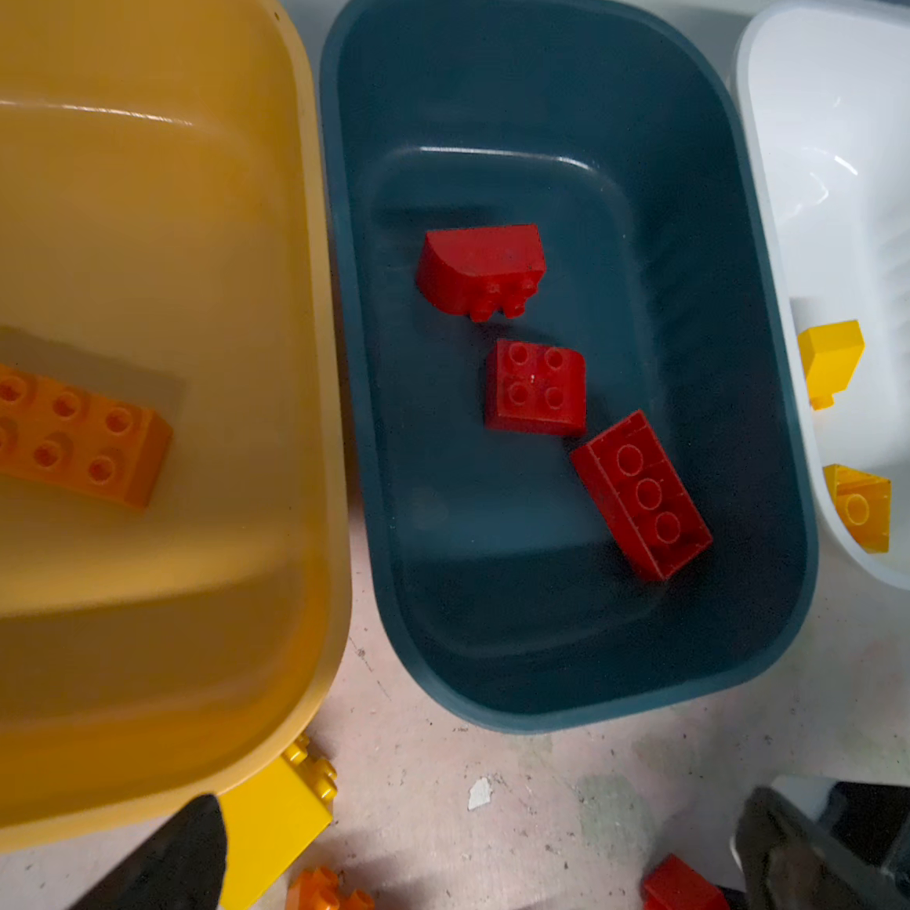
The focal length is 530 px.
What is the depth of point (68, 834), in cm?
12.6
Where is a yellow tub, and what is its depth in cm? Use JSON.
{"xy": [38, 174], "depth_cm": 19.7}
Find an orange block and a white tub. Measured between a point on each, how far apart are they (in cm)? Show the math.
Orange block: at (1, 418), depth: about 17.0 cm
White tub: at (884, 164), depth: about 28.5 cm
Gap across the image: about 40.0 cm
Depth gap = 28.5 - 17.0 = 11.5 cm
Total distance = sqrt(gap across the image^2 + depth gap^2) = sqrt(40.0^2 + 11.5^2) = 41.6 cm
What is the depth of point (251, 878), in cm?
16.6
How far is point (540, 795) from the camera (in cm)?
22.5
